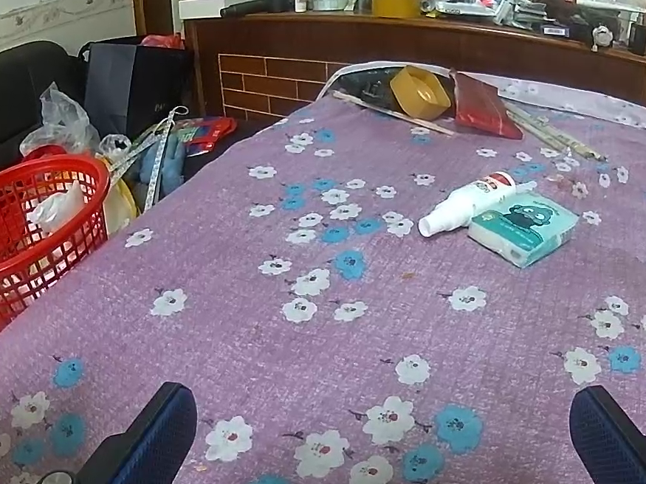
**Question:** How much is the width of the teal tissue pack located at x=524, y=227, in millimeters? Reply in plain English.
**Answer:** The physical width of the teal tissue pack located at x=524, y=227 comes out to 58 millimeters.

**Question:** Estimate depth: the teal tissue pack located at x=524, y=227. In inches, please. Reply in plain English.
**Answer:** Looking through the camera, the teal tissue pack located at x=524, y=227 is about 12.3 inches away.

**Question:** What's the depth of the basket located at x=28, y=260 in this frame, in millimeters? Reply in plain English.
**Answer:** Relative to the camera, the basket located at x=28, y=260 sits at a depth of 245 millimeters.

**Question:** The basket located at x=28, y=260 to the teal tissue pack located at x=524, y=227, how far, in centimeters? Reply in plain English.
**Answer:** The distance separating the basket located at x=28, y=260 and the teal tissue pack located at x=524, y=227 is roughly 35.6 centimeters.

